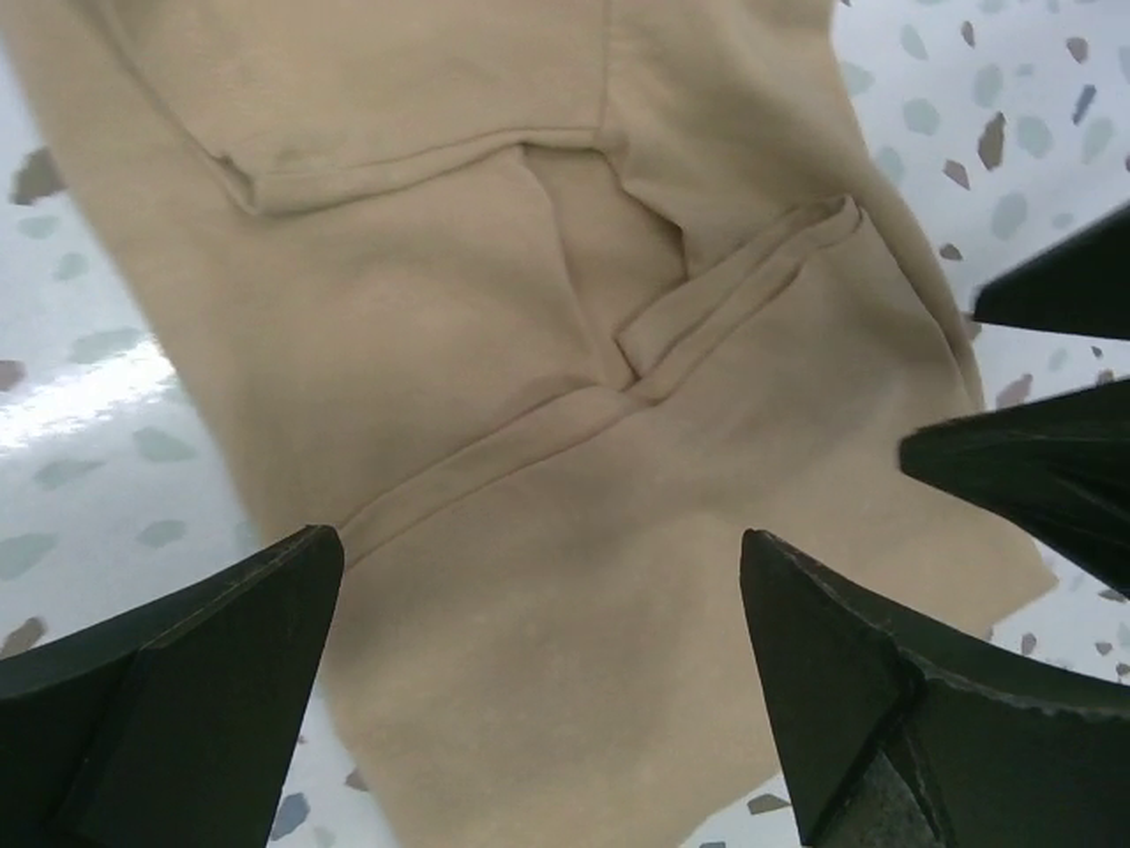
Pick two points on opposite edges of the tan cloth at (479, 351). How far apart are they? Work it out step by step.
Actual size ≈ 21.6 cm
Edges: (233, 474), (867, 159)
Size in the image = sqrt((867 - 233)^2 + (474 - 159)^2) = 708 px
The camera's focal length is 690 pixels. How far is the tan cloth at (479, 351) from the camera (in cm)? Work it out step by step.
Distance = focal length * actual size / size in the image = 690 * 21.6 / 708 = 21.1 cm
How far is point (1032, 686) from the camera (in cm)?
6.8
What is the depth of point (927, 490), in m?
0.243
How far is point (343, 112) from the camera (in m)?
0.189
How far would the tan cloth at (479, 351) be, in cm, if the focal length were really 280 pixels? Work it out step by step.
Distance = focal length * actual size / size in the image = 280 * 21.6 / 708 = 8.5 cm
